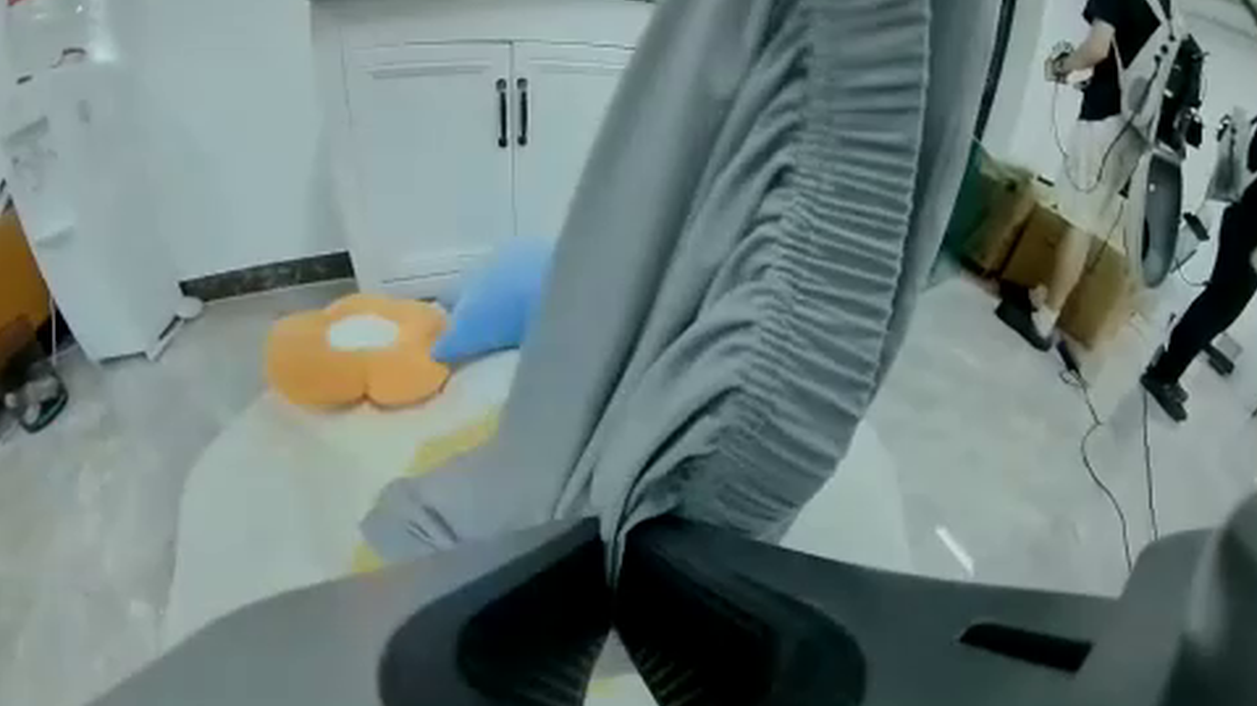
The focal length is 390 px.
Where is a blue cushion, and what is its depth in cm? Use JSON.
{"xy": [489, 308], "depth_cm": 57.3}
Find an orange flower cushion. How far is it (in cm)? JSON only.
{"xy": [350, 355], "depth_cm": 47.8}
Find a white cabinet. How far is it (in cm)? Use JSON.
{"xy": [481, 135], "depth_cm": 67.1}
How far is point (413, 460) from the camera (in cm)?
44.1
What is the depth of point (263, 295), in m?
1.050
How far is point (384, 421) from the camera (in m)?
0.484
